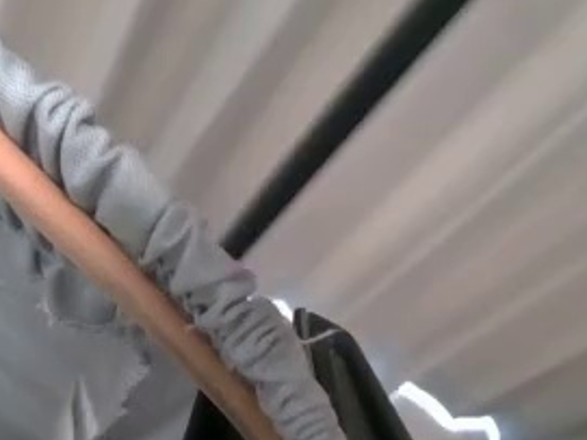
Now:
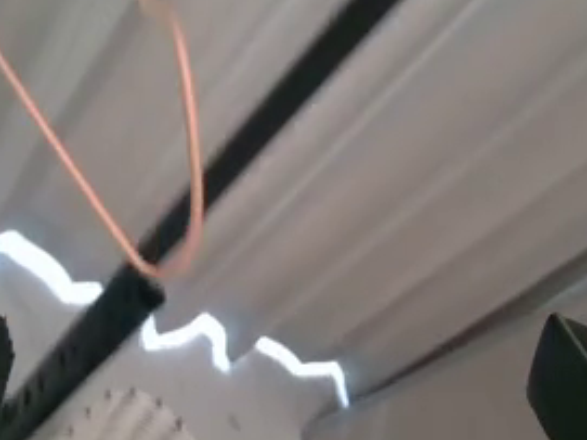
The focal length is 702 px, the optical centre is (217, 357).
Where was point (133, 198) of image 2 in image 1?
[286, 217]
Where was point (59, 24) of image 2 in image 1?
[225, 41]
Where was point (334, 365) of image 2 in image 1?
[488, 420]
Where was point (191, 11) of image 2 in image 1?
[357, 31]
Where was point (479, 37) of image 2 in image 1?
out of view
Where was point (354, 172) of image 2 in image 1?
[523, 209]
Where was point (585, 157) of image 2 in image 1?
out of view
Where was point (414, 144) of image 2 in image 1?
out of view
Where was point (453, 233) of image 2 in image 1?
out of view
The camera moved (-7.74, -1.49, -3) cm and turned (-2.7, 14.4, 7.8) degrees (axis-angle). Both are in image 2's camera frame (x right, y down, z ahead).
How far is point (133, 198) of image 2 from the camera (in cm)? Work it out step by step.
In image 1: (286, 217)
Lens distortion: small
Corrected for the turn = (286, 217) rotated by (2.7, -14.4, -7.8) degrees = (86, 184)
Shift in x = 86 - 133 = -47 px
Pixels from centre = 86 - 217 = -131 px
Depth = (focal length * move right - pixels from centre * move ahead) / shift = (702 * (-7.74) - (-131) * (-3)) / (-47) = (-5433.48 - 393) / (-47) = -5826.48 / (-47) = 124.0 cm
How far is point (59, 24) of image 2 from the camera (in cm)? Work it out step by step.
In image 1: (225, 41)
Lens distortion: small
Corrected for the turn = (225, 41) rotated by (2.7, -14.4, -7.8) degrees = (-5, 2)
Shift in x = -5 - 59 = -64 px
Pixels from centre = -5 - 217 = -222 px
Depth = (focal length * move right - pixels from centre * move ahead) / shift = (702 * (-7.74) - (-222) * (-3)) / (-64) = (-5433.48 - 666) / (-64) = -6099.48 / (-64) = 95.3 cm
